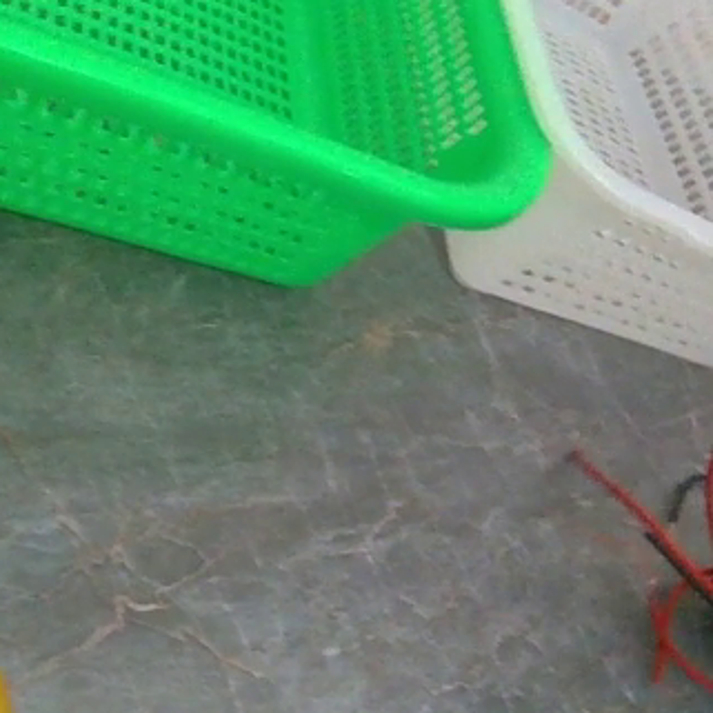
(1) When adding a border on one side to centre the green basket seen at (223, 58), which side is left without a border, right or left?
[A] left
[B] right
Solution: [B] right
(2) Which way should a virtual pan shift the view, left or right, so that the green basket seen at (223, 58) drifts toward the centre?
[A] left
[B] right
Solution: [A] left
